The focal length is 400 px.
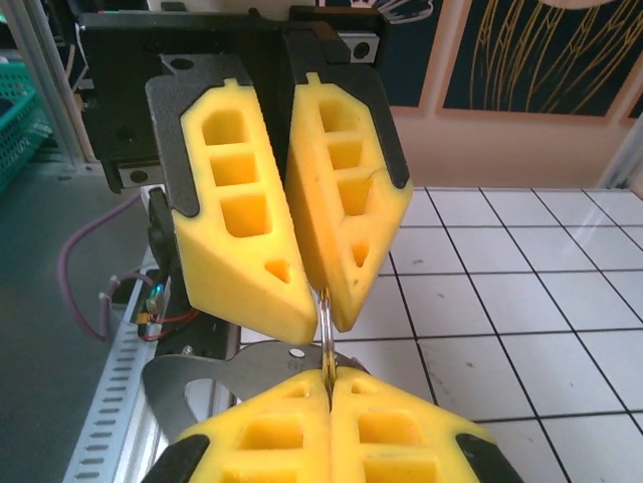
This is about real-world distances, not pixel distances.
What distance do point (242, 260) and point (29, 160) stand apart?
2.477ft

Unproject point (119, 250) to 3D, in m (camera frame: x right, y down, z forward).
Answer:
(-0.269, 0.006, 0.525)

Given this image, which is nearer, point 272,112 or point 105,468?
point 272,112

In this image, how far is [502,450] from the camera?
0.368 m

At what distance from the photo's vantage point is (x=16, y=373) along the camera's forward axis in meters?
0.389

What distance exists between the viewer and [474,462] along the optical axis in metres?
0.055

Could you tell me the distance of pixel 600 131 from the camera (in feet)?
2.401

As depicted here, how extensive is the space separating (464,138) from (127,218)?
581mm

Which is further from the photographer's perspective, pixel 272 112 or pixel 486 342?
pixel 486 342

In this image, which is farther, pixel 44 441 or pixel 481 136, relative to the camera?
pixel 481 136

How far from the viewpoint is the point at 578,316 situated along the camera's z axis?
0.496 meters

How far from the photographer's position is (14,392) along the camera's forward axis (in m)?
0.375

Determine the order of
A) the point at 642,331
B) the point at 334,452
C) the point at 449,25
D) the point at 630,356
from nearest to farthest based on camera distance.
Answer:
the point at 334,452
the point at 630,356
the point at 642,331
the point at 449,25

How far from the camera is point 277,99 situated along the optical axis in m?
0.127

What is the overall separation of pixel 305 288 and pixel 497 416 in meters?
0.388

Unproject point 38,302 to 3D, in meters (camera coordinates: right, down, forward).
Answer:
(-0.326, 0.065, 0.453)

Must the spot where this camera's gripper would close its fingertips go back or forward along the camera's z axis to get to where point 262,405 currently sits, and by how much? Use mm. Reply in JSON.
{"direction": "back", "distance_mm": 20}

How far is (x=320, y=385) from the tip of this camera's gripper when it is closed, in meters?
0.014

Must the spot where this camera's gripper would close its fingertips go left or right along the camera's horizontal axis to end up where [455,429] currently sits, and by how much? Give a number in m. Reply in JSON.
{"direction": "right", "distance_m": 0.020}

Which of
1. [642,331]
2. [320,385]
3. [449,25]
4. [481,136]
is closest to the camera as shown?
[320,385]

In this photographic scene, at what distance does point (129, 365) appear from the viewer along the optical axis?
404mm

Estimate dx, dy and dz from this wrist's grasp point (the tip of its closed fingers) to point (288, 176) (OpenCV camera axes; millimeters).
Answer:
(-12, -55, 25)

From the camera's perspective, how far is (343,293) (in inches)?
3.61

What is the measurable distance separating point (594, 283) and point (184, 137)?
61.4 centimetres

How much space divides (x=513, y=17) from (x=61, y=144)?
73.9 cm

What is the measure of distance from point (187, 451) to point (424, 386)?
391mm

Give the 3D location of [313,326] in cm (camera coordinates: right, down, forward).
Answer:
(-0.2, 1.8, 8.9)
